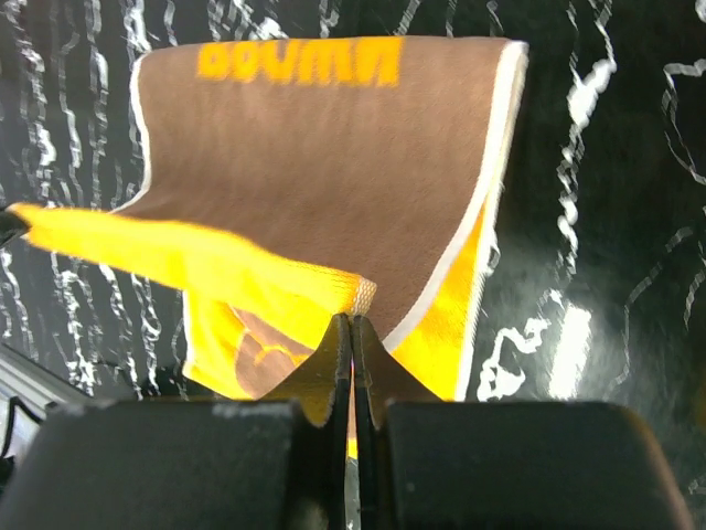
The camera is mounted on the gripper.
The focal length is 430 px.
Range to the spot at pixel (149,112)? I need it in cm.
It's 30.7 cm away.
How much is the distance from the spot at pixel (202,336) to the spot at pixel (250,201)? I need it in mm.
About 154 mm, straight-line.
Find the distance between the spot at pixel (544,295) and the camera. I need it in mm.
Maybe 228 mm.
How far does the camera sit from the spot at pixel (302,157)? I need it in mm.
I'd estimate 262 mm.
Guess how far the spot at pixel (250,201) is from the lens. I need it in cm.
Roughly 27.7 cm from the viewpoint.
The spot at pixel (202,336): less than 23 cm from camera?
No
